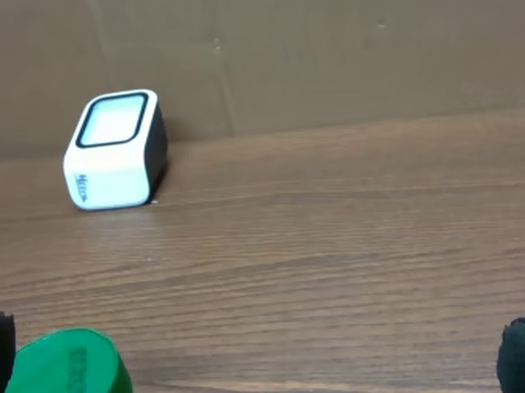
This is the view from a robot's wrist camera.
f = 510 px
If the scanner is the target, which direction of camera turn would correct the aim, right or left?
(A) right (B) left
B
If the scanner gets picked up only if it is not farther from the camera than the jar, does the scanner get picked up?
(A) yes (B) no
B
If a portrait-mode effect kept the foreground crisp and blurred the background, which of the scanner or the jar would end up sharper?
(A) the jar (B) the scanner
A
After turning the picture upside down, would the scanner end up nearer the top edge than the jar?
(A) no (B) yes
A
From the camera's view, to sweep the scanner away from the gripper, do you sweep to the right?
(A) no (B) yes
A
